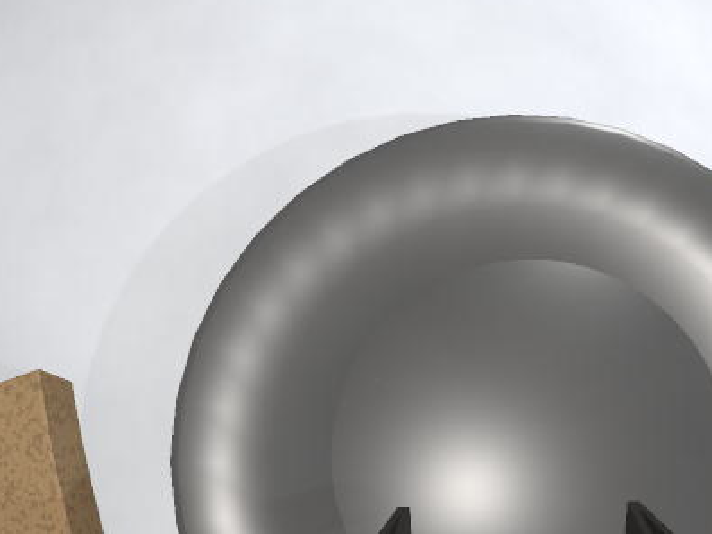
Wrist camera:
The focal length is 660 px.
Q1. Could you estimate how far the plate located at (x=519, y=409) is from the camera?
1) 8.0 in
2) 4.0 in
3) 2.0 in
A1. 1)

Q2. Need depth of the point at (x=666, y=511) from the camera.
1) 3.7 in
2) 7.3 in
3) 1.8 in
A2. 2)

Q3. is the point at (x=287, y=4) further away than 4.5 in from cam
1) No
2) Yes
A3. 2)

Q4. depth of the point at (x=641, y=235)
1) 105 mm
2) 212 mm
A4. 2)

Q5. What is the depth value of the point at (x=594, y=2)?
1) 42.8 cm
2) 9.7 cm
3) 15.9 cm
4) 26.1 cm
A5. 4)

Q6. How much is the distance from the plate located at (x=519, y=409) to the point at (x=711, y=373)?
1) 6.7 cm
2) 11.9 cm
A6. 1)

